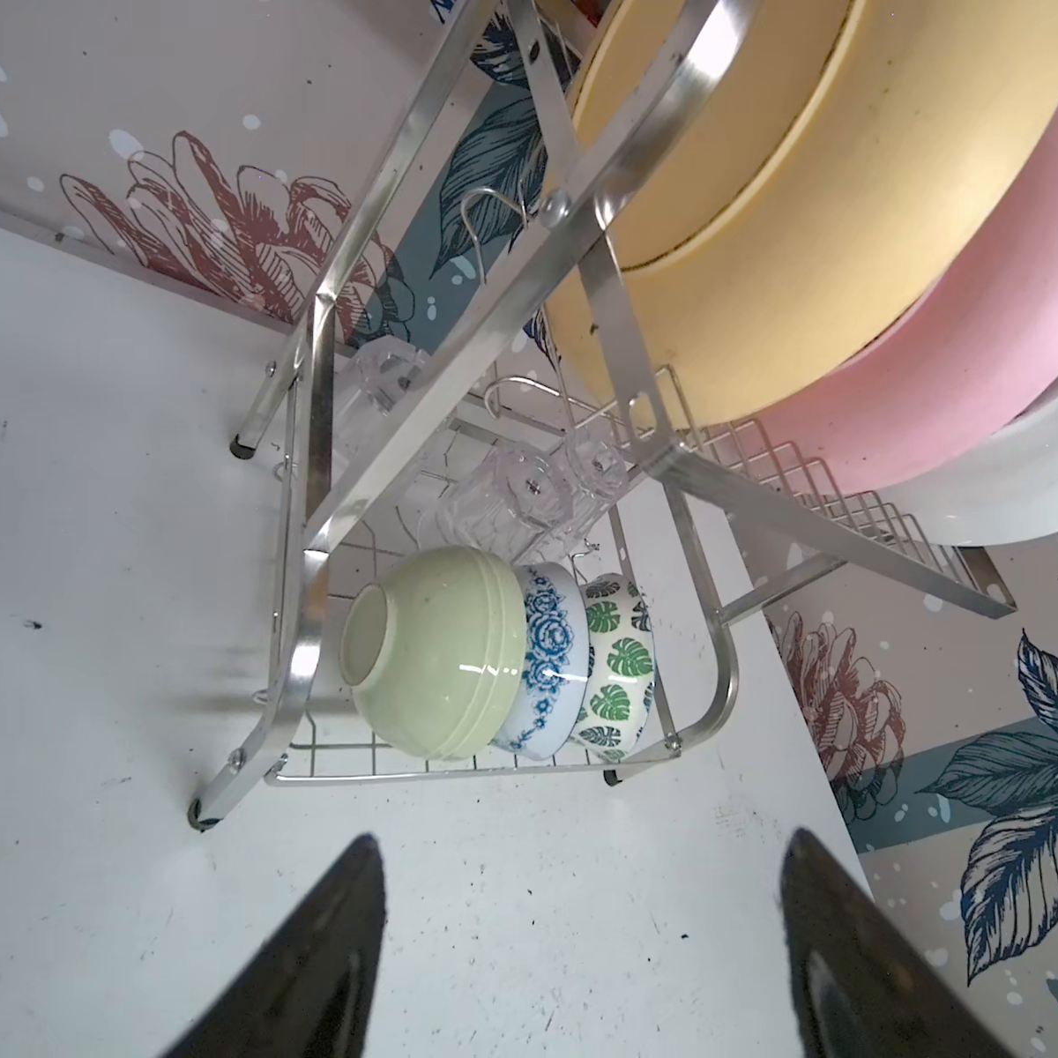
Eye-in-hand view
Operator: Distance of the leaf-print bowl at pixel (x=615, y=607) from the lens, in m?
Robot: About 0.394 m
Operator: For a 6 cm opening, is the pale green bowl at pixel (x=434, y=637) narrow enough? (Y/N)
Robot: N
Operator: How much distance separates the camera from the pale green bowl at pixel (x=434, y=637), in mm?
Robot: About 299 mm
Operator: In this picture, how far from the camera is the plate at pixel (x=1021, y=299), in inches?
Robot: About 7.3 in
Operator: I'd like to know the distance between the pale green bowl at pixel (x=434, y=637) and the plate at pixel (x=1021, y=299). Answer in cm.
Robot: About 26.8 cm
